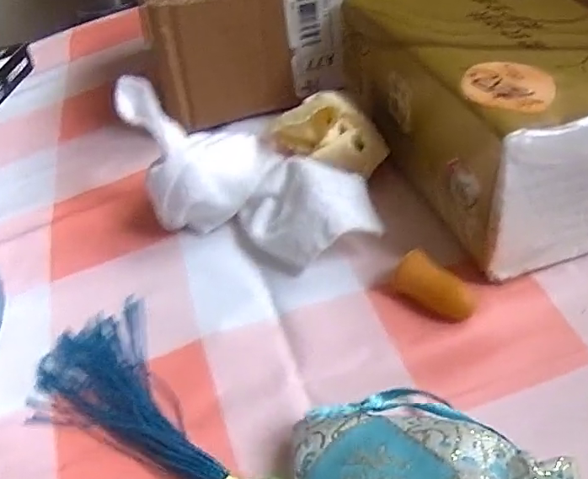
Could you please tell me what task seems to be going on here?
No task is clearly under way; the photo just shows assorted items lying on a table.
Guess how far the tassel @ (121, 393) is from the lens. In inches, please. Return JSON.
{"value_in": 7.4}
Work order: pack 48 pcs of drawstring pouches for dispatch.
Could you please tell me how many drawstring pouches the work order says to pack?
The work order says to pack 48 pcs.
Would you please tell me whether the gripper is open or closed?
The gripper can't be clearly seen in this photo, so I can't tell whether it is open or closed.
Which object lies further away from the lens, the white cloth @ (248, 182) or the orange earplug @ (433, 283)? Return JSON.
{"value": "white cloth"}
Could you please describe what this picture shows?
It shows a table with a red and white checked cloth, holding a blue tassel, a shiny blue and silver patterned pouch, a crumpled white tissue or cloth, a crumpled pale yellow item, a small orange object and some boxes.
